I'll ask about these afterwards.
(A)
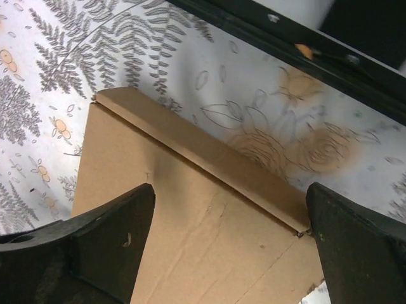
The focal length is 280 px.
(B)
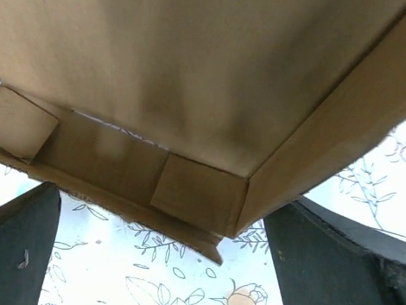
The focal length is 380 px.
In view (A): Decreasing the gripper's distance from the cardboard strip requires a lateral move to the right.
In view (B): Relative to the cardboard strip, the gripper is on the right.
